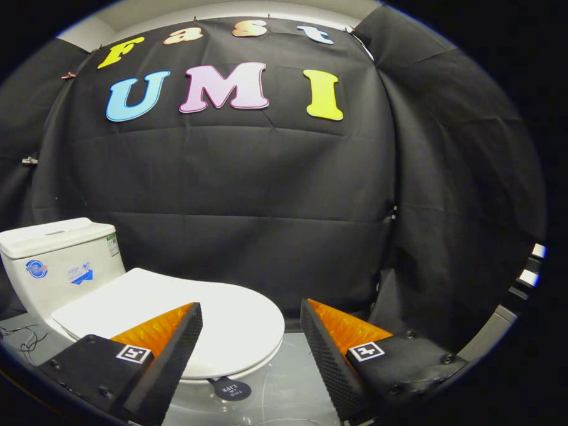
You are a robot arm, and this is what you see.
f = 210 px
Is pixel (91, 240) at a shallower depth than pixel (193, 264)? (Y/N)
Y.
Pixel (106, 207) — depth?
About 24.5 in.
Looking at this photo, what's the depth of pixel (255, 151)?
About 29.1 in.
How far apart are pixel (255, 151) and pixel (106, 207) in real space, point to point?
About 27.0 in.
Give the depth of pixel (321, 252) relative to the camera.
About 32.5 in.
